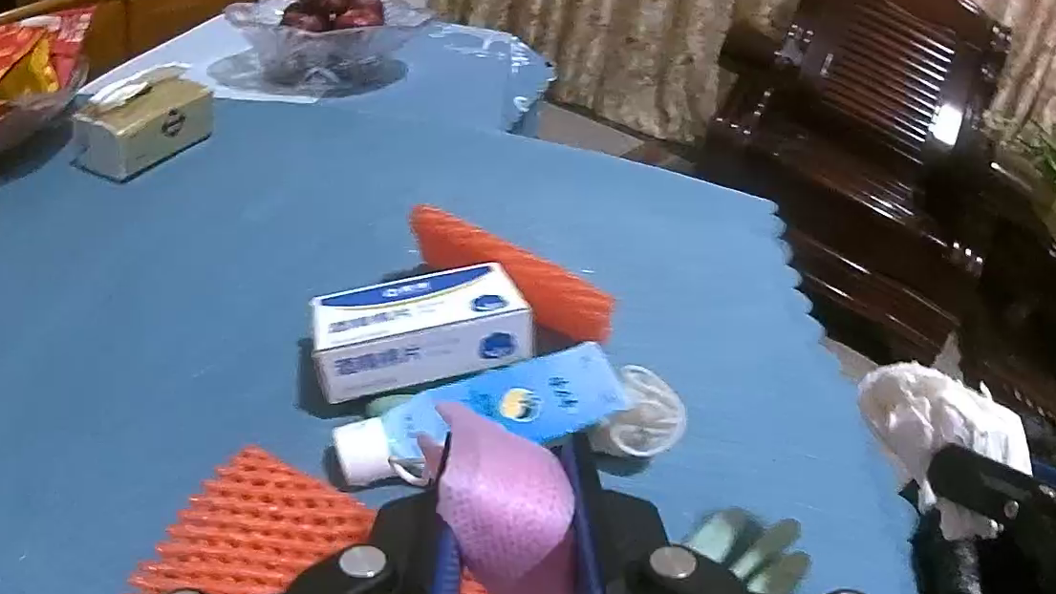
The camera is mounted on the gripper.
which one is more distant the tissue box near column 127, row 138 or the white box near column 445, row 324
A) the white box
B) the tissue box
B
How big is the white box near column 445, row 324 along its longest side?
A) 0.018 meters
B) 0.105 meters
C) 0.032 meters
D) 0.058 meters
B
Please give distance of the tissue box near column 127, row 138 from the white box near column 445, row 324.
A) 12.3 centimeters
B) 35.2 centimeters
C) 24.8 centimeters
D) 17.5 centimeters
B
